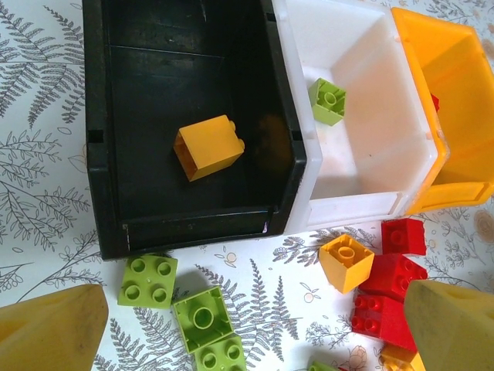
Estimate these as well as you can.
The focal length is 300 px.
If the robot picked up the white bin at (369,162) and set it down at the green lego at (201,313), would the object move farther from the camera or closer to the camera?
Answer:
closer
to bring the green brick at (221,355) to the white bin at (369,162), closer to camera or farther from camera?
Answer:
farther
Which direction must the white bin at (369,162) be moved, horizontally, to be centred in the photograph?
Answer:
left
